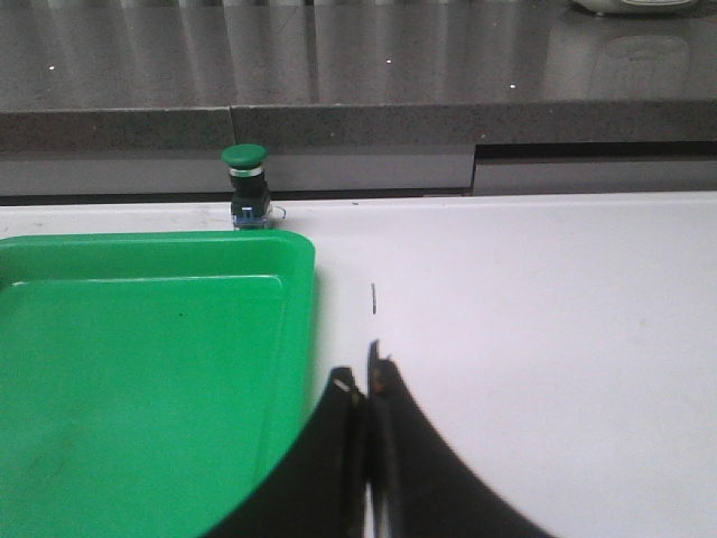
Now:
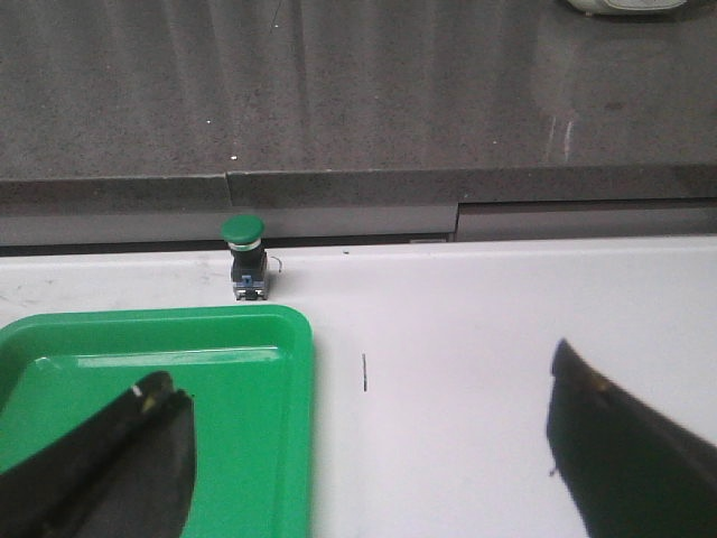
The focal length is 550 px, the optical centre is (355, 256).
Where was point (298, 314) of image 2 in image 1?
[301, 237]
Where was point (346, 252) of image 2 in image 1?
[355, 203]
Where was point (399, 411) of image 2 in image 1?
[412, 331]
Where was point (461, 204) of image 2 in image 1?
[477, 147]
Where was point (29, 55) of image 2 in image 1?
[45, 38]
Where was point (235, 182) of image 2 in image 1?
[239, 117]
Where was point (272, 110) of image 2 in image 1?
[282, 69]
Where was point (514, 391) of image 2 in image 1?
[543, 315]
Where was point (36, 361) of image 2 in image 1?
[13, 285]
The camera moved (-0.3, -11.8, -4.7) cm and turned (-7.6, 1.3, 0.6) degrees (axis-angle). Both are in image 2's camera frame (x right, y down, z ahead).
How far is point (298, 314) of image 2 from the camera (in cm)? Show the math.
Match in image 1: (301, 237)
Lens distortion: small
With the camera's turn undone = (301, 237) rotated by (7.6, -1.3, -0.6) degrees = (287, 164)
Shift in y = 164 - 314 = -150 px
Pixels from centre = 164 - 256 = -92 px
Depth = (focal length * move down - pixels from centre * move ahead) / shift = (550 * (-11.8) - (-92) * (-4.7)) / (-150) = (-6490 - 432.4) / (-150) = -6922.4 / (-150) = 46.1 cm
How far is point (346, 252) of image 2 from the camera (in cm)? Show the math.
Match in image 1: (355, 203)
Lens distortion: small
With the camera's turn undone = (355, 203) rotated by (7.6, -1.3, -0.6) degrees = (341, 128)
Shift in y = 128 - 252 = -124 px
Pixels from centre = 128 - 256 = -128 px
Depth = (focal length * move down - pixels from centre * move ahead) / shift = (550 * (-11.8) - (-128) * (-4.7)) / (-124) = (-6490 - 601.6) / (-124) = -7091.6 / (-124) = 57.2 cm
